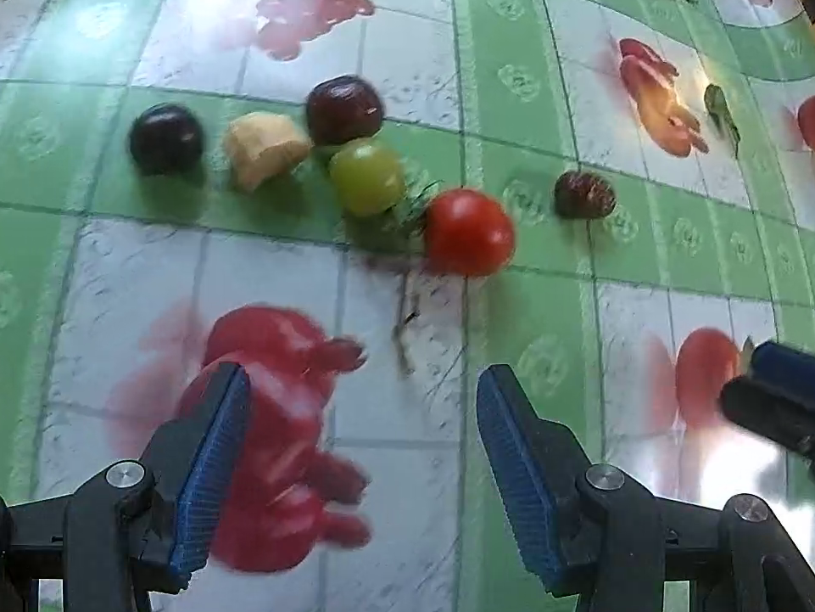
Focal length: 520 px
- Reading the image from its top edge downward, does the dark plum at (343, 110) come after the dry twig?
- No
- Ignoring the half of the frame that the wrinkled date is missing from, which half remains to look at, right or left?
- Right
- After mirroring the image left-to-right, which would appear higher, the green grape at (368, 176) or the dry twig?
- The green grape
- If someone named the wrong side of the dry twig for the wrinkled date from the camera's view, which side would a correction say: left or right?
- Right
